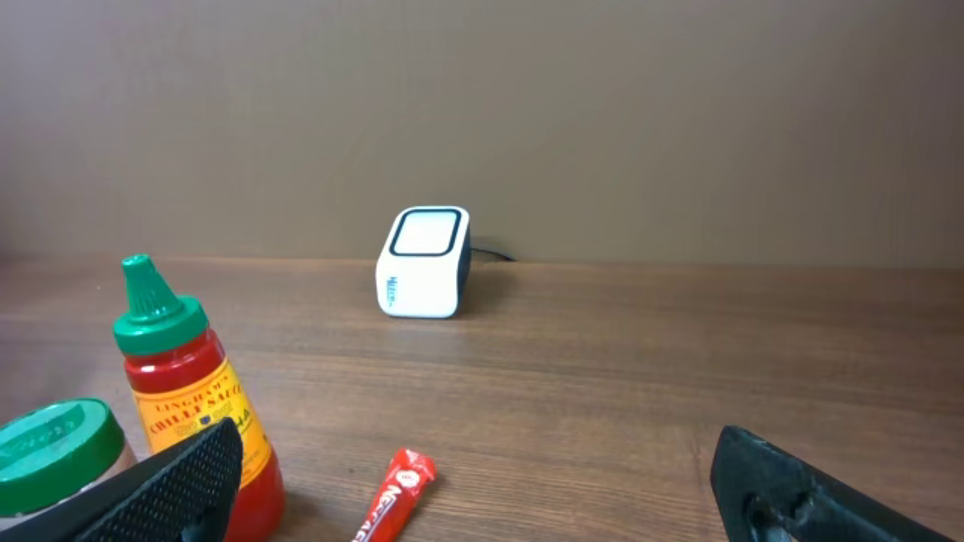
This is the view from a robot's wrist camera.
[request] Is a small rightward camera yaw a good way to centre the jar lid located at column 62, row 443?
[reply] No.
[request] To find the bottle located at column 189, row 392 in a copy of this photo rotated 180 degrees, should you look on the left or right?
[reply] Right.
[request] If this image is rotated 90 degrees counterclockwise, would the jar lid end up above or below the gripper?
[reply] Below.
